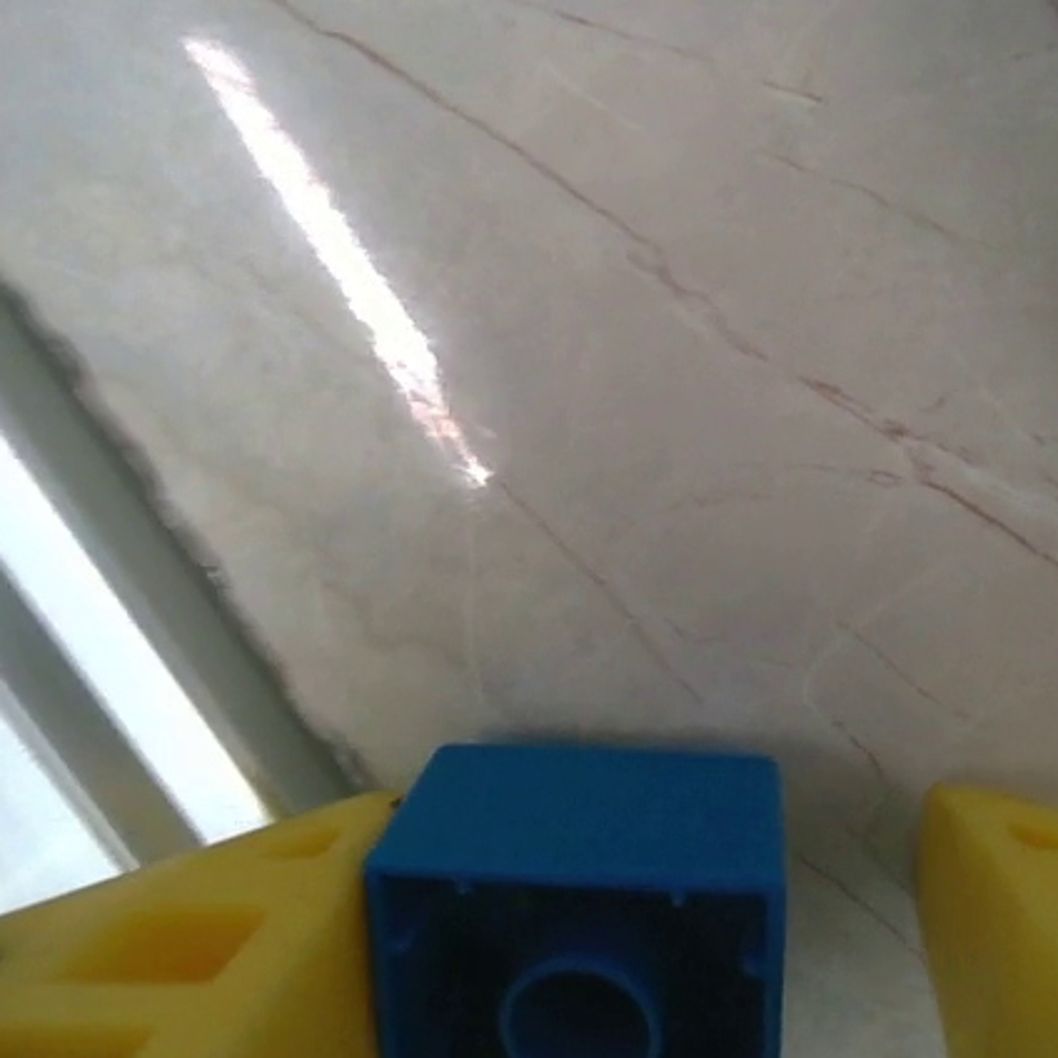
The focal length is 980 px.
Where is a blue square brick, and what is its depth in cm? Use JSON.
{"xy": [572, 919], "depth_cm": 7.7}
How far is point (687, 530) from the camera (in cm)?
8.8
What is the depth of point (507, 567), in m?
0.091
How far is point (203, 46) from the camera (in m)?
0.084
